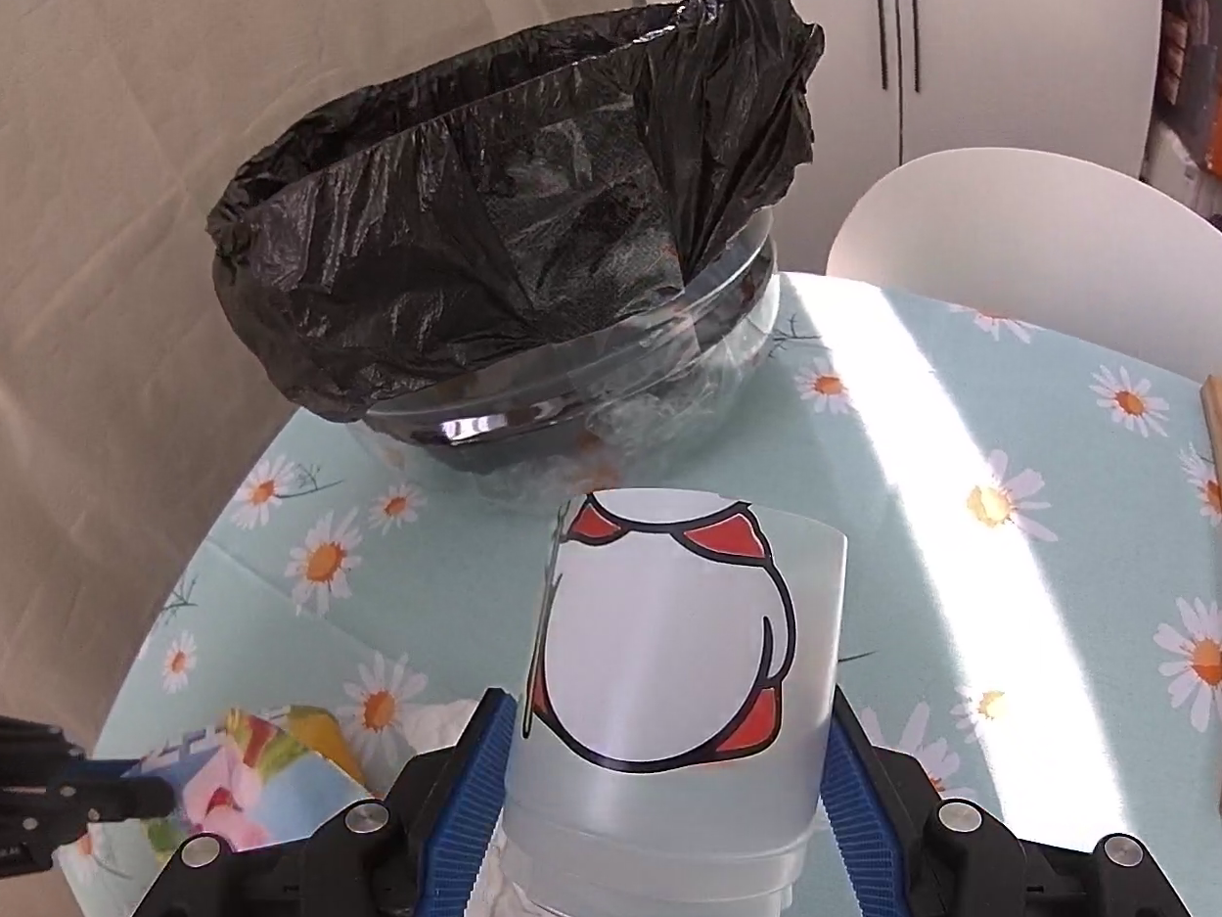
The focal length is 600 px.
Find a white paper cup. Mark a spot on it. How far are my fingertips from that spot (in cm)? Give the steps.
Where the fingertips would meet: at (659, 715), depth ≈ 12.9 cm
White paper cup: at (681, 683), depth ≈ 8.1 cm
Forward = object depth - fingertip depth = 8.1 - 12.9 = -4.8 cm
Right of the fingertips ≈ 0.3 cm
Down from the fingertips ≈ -1.8 cm
Distance = √(forward² + right² + down²) = √((-4.8)² + 0.3² + (-1.8)²) = 5.1 cm
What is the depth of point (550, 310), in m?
0.167
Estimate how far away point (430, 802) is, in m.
0.080
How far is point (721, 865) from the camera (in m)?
0.080
